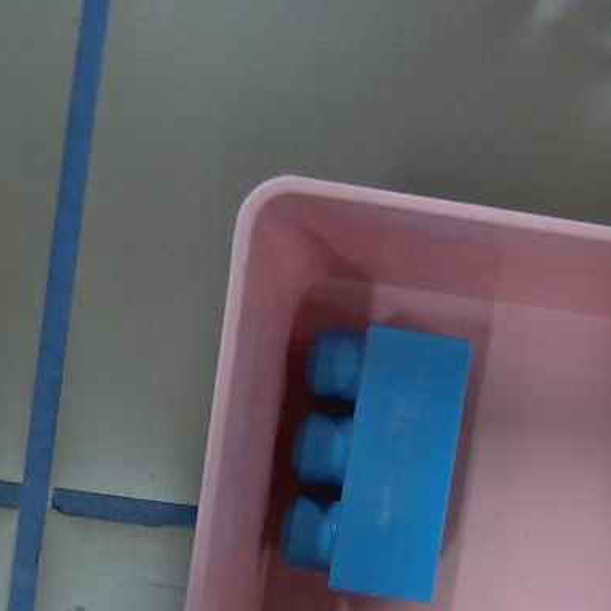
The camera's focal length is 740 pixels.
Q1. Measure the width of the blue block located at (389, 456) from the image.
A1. Just about 5.7cm.

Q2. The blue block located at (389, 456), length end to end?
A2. I make the blue block located at (389, 456) about 9.4cm.

